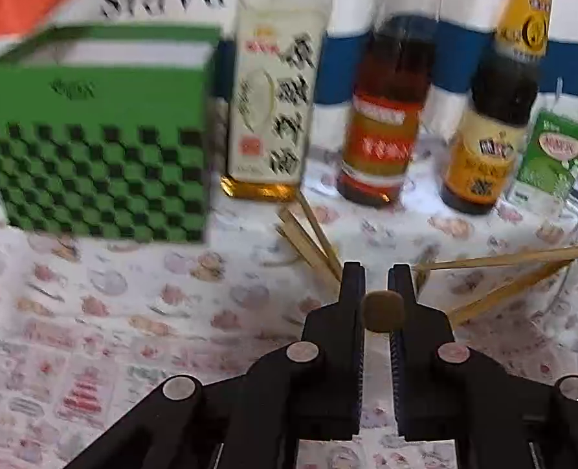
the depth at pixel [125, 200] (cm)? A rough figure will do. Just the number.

26

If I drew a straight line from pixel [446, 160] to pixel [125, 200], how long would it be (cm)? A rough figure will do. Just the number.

33

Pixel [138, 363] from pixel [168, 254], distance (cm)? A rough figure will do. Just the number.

12

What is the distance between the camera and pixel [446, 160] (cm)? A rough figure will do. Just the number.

41

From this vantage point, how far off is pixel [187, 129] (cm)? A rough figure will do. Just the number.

23

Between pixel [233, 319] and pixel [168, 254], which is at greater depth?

pixel [233, 319]

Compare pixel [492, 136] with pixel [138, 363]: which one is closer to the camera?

pixel [492, 136]

